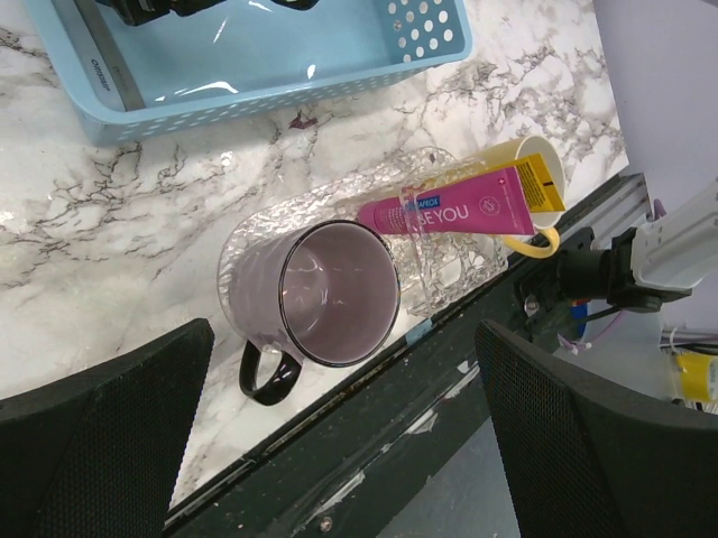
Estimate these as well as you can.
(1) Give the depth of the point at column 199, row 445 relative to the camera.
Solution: Approximately 300 millimetres
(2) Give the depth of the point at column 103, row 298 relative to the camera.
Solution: Approximately 268 millimetres
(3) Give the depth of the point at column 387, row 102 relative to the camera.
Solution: Approximately 411 millimetres
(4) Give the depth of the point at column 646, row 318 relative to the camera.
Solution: Approximately 743 millimetres
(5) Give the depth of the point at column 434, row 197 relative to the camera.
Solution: Approximately 305 millimetres
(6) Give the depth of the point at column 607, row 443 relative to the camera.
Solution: Approximately 70 millimetres
